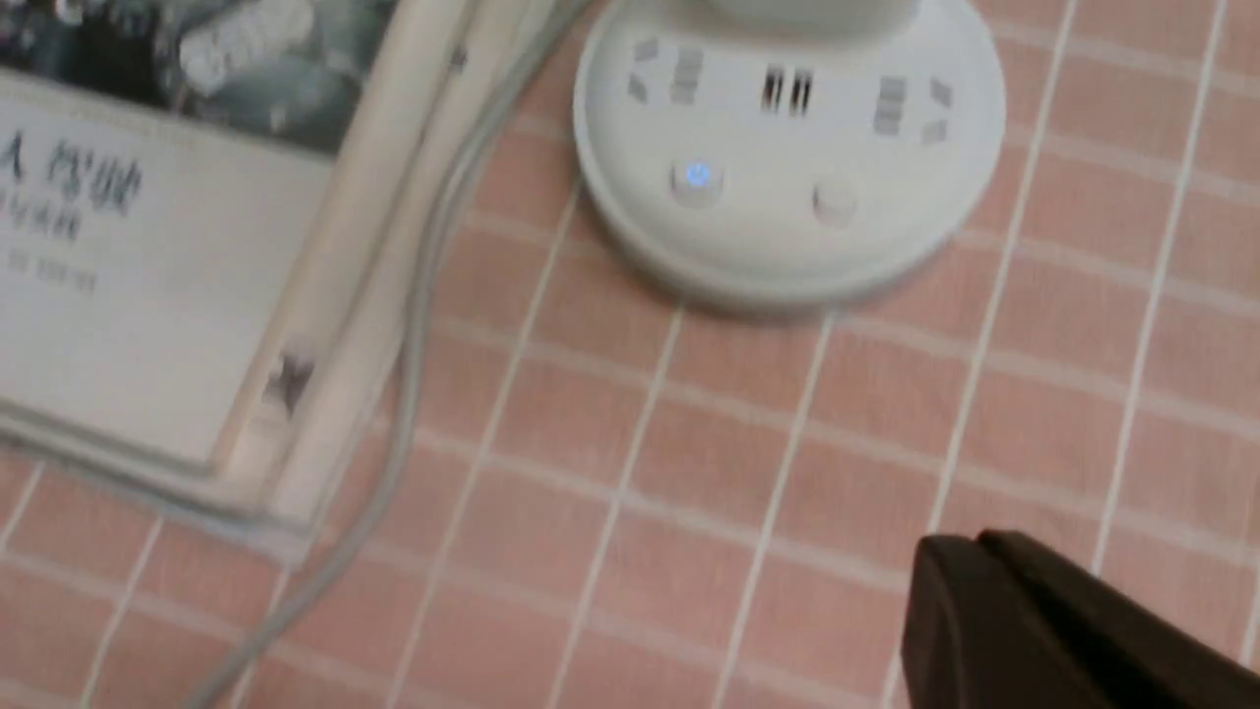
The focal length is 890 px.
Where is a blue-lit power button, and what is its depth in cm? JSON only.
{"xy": [697, 178], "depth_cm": 27.3}
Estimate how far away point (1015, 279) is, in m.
0.29
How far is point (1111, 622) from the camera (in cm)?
9.1
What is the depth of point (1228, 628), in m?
0.27
